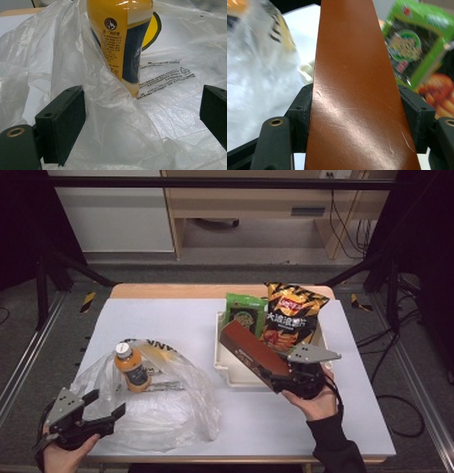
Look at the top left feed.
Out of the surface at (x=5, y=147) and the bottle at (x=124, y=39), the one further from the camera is the bottle at (x=124, y=39).
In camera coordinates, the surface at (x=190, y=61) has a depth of 10 inches.
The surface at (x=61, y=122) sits 3 inches from the camera.
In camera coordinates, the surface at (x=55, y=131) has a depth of 3 inches.
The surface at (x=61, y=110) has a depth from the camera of 3 inches.
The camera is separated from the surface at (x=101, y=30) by 5 inches.
